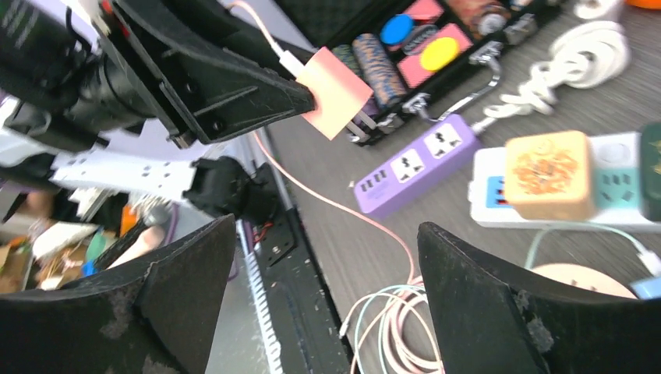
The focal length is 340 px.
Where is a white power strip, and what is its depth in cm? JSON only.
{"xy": [613, 147], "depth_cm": 28.0}
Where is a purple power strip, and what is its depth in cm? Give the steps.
Pixel: (439, 152)
Edge pixels: (360, 206), (471, 130)
Apparent size = √((471 − 360)² + (206 − 130)²) = 135 px
Physical size ≈ 15.9 cm
Depth = focal length × physical size ÷ apparent size = 340 × 15.9 ÷ 135 = 40.0 cm
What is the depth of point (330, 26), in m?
0.572
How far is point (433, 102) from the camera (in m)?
0.445
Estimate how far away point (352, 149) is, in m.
0.519
